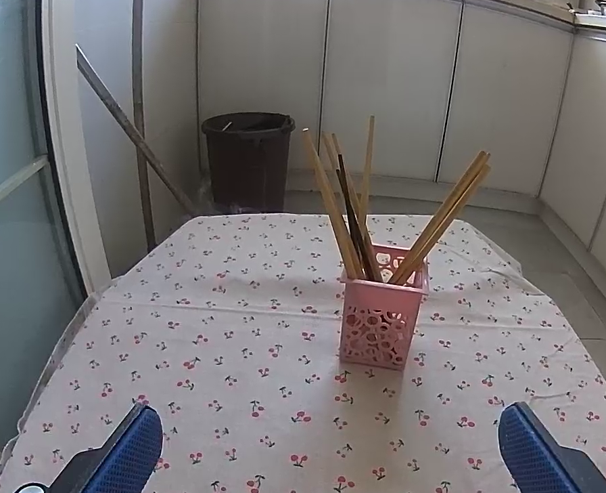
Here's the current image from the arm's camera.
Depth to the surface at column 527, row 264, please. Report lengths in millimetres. 1105 millimetres, roughly.
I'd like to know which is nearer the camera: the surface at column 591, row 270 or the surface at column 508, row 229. The closer one is the surface at column 591, row 270.
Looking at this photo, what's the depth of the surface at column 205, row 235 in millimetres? That's 629 millimetres.
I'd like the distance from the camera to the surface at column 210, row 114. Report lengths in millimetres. Maybe 1302 millimetres.
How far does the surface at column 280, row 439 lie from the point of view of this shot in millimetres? Depth: 326 millimetres.
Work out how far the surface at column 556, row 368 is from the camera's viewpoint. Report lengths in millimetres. Roughly 395 millimetres.
